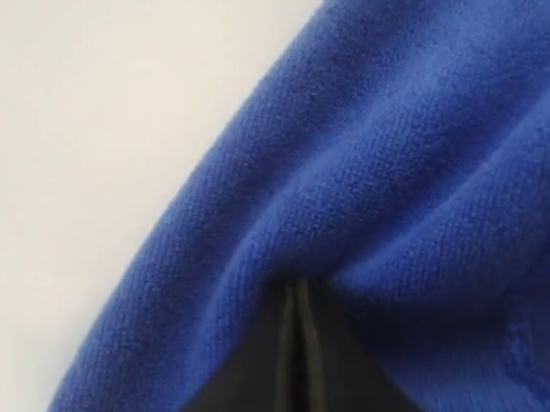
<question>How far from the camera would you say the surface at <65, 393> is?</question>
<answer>0.115 m</answer>
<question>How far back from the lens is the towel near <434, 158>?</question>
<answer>0.110 m</answer>
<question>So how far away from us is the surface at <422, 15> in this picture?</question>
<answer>0.114 m</answer>
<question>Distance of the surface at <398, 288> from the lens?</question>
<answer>0.109 m</answer>
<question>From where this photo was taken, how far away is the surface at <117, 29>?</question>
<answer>0.122 m</answer>
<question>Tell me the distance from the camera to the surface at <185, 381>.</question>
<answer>0.119 m</answer>
